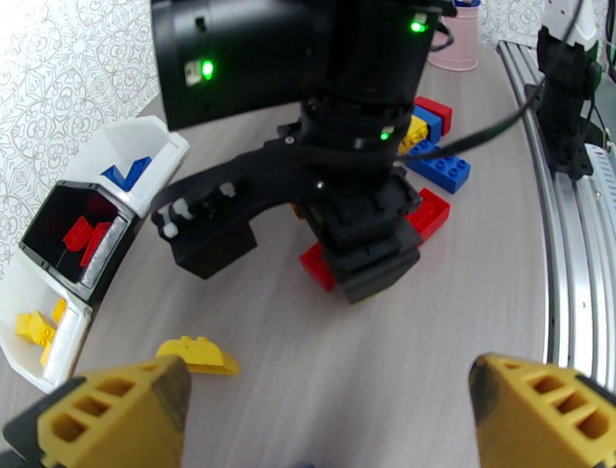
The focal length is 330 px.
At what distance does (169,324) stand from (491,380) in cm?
27.7

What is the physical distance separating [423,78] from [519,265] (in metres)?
0.328

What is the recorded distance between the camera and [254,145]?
1.314 ft

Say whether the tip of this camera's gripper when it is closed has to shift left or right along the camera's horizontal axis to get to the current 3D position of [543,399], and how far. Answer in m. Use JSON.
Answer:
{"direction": "right", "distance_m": 0.052}

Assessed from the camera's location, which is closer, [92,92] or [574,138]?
[574,138]

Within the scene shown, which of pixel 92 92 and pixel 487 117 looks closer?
pixel 487 117

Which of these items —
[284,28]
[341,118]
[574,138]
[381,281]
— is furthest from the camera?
[574,138]

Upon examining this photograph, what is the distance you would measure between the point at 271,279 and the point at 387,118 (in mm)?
184

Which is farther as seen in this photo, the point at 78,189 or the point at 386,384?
the point at 78,189

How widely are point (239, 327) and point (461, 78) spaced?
459 mm

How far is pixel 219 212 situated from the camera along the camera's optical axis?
0.165 m

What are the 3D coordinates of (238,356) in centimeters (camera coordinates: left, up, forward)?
(6.9, -10.9, 24.0)

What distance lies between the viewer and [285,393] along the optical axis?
217 mm

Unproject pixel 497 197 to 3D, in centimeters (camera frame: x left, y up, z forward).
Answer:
(-17.6, 2.7, 28.9)

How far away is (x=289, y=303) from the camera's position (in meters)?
0.263

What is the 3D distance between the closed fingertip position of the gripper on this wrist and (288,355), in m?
0.158

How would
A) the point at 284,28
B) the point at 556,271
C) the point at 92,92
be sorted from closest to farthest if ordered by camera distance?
the point at 284,28
the point at 556,271
the point at 92,92

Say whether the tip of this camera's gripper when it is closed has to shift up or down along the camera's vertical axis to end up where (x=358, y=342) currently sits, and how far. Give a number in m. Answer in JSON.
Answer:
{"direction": "down", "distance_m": 0.042}

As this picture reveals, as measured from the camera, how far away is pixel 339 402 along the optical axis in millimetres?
207

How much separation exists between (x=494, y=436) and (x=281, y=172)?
15.5 cm

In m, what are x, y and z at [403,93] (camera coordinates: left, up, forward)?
(-0.036, 0.059, 0.134)

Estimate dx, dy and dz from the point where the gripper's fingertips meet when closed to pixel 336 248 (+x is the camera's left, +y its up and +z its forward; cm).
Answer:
(-0.5, 3.5, 8.4)

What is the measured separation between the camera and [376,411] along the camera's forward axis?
0.198 meters

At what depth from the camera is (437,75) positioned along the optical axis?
1.452ft

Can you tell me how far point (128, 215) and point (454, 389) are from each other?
1.188ft

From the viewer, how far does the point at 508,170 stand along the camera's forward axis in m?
0.307

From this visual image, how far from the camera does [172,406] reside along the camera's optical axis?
7.6 centimetres
